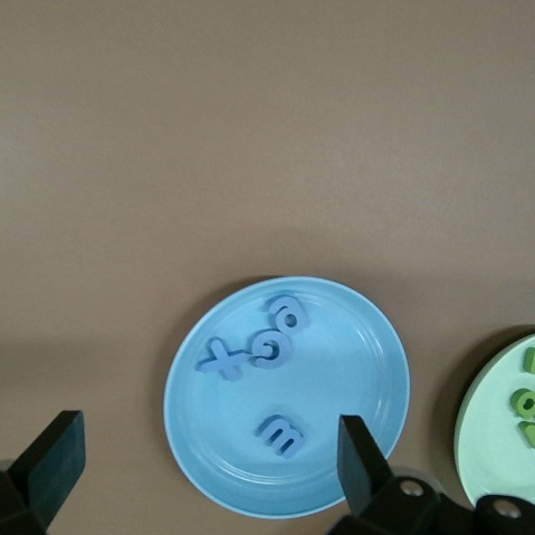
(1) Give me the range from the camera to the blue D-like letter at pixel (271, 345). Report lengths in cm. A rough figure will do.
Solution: roughly 35 centimeters
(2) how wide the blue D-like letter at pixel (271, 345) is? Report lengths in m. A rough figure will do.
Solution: roughly 0.03 meters
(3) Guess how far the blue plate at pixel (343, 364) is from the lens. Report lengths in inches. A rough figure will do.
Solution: roughly 14 inches
